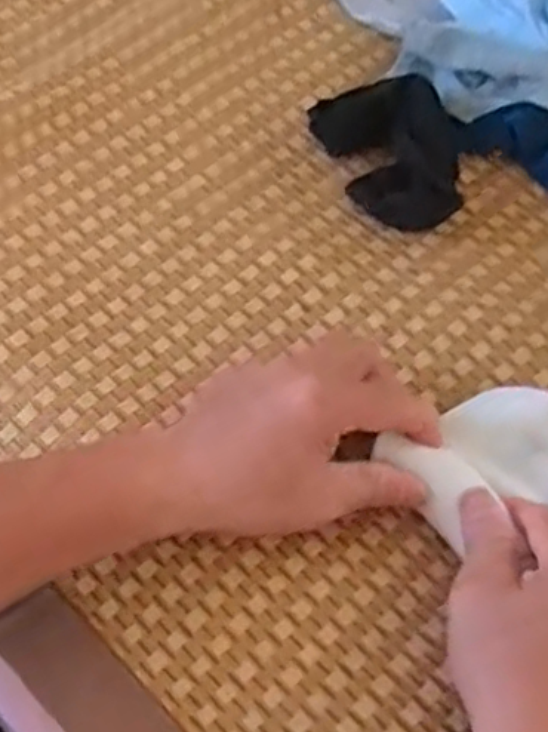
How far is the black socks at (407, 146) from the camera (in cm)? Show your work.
Edge pixels: (352, 89), (436, 228)
Actual size ≈ 10.2 cm
Size in the image = √((436 - 352)² + (228 - 89)²) = 162 px
Focal length ≈ 840 px
Distance from the camera = focal length · actual size / size in the image = 840 · 10.2 / 162 = 52.9 cm
